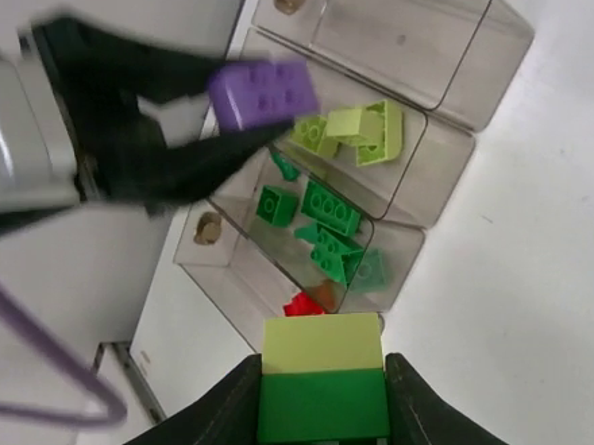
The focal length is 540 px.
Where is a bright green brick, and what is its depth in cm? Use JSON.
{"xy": [277, 205], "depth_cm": 49.9}
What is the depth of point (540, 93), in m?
0.347
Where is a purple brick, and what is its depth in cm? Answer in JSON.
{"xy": [253, 93], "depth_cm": 29.3}
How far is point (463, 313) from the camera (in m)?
0.385
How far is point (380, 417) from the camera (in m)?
0.127
